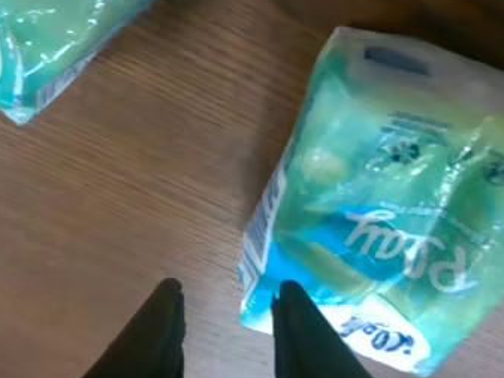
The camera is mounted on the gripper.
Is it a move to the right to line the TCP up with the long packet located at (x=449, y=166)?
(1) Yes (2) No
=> 1
